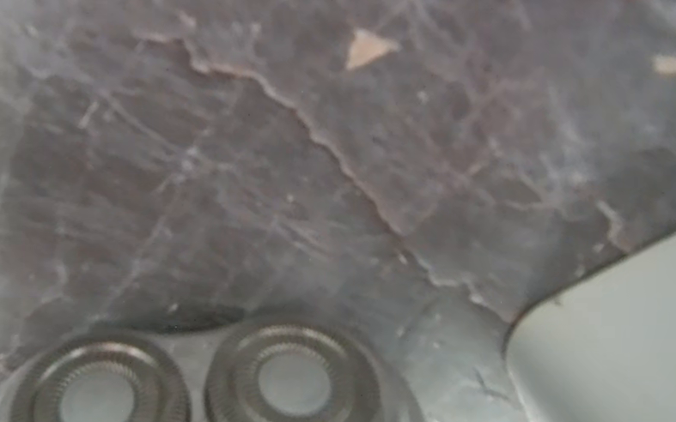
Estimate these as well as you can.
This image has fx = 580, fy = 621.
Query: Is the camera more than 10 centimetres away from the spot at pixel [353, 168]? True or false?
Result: False
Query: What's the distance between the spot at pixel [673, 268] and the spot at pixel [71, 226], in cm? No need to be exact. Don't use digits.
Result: Nine centimetres
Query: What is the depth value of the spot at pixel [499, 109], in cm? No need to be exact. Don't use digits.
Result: Eight centimetres
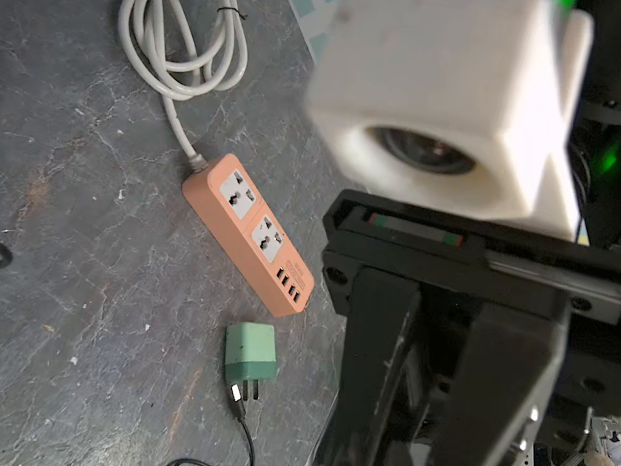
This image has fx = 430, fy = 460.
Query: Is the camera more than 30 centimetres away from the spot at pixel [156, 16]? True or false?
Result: True
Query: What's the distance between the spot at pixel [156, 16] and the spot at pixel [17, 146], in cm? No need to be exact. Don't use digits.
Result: Sixteen centimetres
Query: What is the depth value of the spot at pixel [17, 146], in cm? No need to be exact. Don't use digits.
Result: Thirty centimetres
